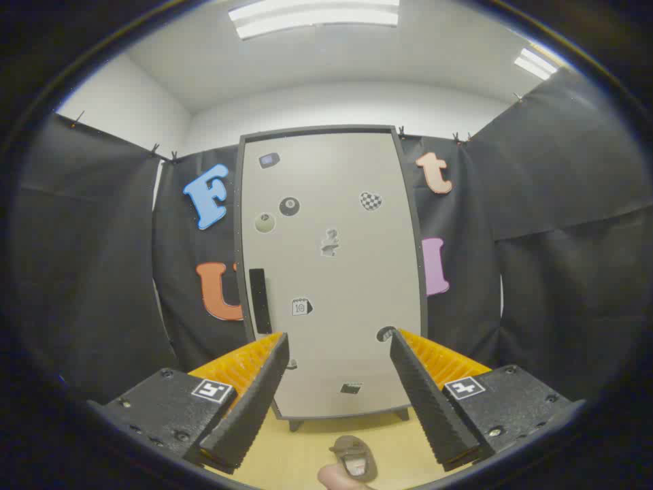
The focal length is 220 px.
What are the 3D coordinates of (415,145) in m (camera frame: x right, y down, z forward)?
(0.495, -0.642, 1.031)

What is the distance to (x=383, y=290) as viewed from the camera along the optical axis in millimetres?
422

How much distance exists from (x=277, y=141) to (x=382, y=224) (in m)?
0.34

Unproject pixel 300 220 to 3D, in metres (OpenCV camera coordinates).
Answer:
(-0.052, -0.057, 0.444)

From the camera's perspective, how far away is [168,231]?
37.24 inches

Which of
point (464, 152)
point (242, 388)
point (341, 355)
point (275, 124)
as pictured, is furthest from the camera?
point (275, 124)

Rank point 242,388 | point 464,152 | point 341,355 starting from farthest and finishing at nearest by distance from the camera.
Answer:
point 464,152 > point 341,355 > point 242,388

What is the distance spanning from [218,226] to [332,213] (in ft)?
2.46

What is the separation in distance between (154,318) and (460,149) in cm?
196.9

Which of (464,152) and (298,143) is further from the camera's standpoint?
(464,152)

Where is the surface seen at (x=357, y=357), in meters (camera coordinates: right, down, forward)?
(0.066, 0.280, 0.412)

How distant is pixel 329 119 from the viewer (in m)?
1.26

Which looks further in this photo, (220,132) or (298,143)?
(220,132)

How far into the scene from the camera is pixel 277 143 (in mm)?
469

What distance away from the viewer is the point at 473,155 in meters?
0.83

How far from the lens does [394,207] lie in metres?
0.44

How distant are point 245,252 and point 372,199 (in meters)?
0.29

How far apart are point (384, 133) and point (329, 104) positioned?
3.988 feet

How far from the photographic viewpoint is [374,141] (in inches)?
18.00

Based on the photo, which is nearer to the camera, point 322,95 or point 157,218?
point 157,218

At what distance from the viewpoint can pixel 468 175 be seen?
35.98 inches

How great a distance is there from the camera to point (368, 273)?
16.81 inches

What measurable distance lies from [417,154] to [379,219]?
0.87 m
